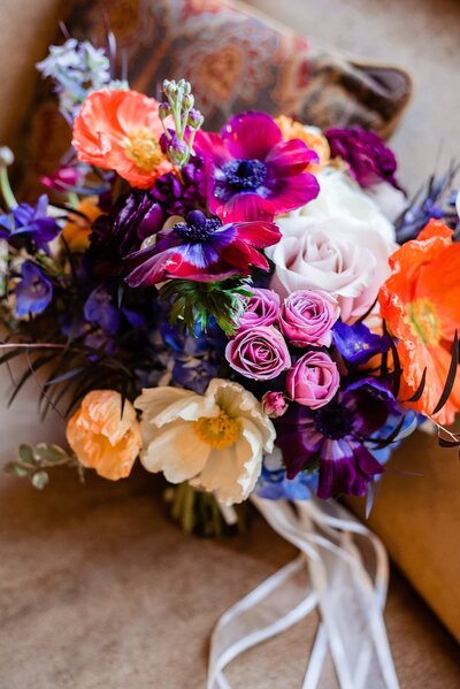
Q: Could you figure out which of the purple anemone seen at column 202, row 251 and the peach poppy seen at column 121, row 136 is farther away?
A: The peach poppy.
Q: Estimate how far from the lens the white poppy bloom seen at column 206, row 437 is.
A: Roughly 62.1 cm.
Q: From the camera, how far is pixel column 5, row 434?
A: Roughly 77.9 cm.
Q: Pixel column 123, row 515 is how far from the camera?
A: Roughly 78.7 cm.
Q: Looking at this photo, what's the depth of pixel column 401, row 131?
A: Roughly 82.9 cm.
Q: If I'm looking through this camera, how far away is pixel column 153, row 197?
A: Roughly 59.1 cm.
